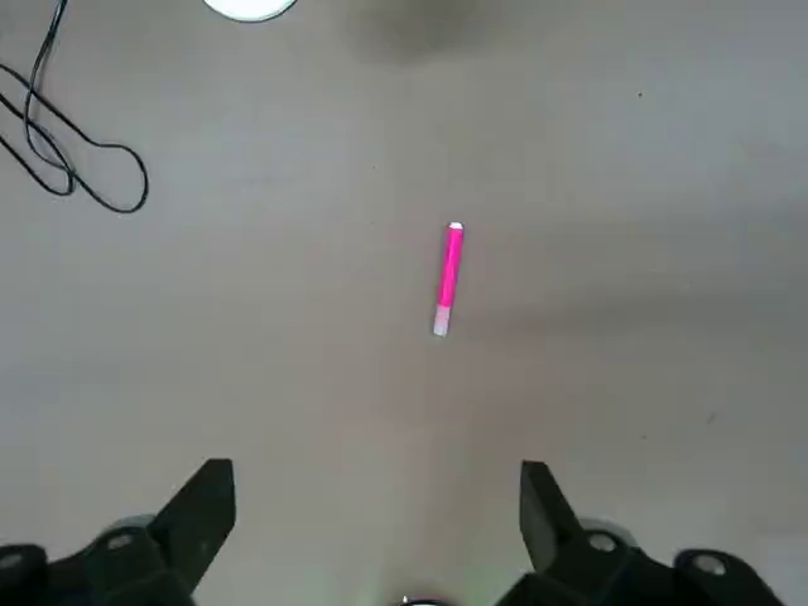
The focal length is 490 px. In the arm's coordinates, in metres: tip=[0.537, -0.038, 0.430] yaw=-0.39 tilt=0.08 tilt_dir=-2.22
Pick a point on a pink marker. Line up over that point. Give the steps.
Pink marker: at (452, 253)
Going straight down, the gripper lands at: (412, 280)
Offset right in the picture ≈ 0.046 m
Offset up in the picture ≈ 0.033 m
Picture right, in the arm's axes = (cos(yaw), sin(yaw)) = (cos(-0.39), sin(-0.39)) = (0.925, -0.380)
Picture up, in the arm's axes = (-sin(yaw), cos(yaw)) = (0.380, 0.925)
Move = offset right × picture right + offset up × picture up = 0.046 × (0.925, -0.380) + 0.033 × (0.380, 0.925) = (0.055, 0.013) m
Goal = tip + move = (0.537, -0.038) + (0.055, 0.013) = (0.592, -0.025) m
Length of the move = √(0.055² + 0.013²) = 0.057 m
Lined up to begin with (within 0.02 m)? 0.057 ≥ 0.02, so no
